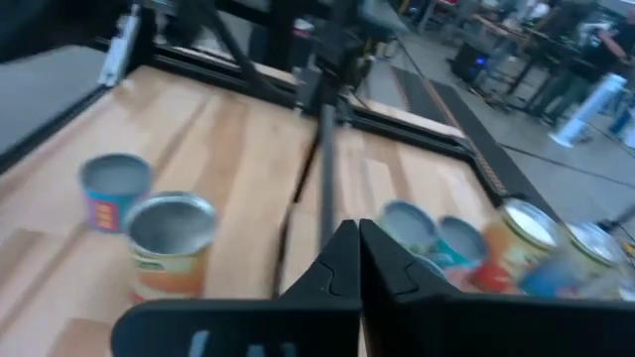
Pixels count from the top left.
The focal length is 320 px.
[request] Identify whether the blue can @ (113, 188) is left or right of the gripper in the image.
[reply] Looks like left.
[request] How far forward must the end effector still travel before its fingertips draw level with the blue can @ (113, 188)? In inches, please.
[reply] Approx. 7.8 inches.
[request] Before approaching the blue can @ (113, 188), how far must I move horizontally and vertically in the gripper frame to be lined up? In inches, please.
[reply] Aligning the claw with the blue can @ (113, 188) in the gripper frame takes 8.9 inches to the left and 2.6 inches down.
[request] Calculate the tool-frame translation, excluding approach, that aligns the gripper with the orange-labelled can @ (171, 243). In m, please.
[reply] Shift 0.132 meters to the left and 0.078 meters down.
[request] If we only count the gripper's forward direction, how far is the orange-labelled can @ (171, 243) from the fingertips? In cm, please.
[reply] 11.8 centimeters from the fingertips.
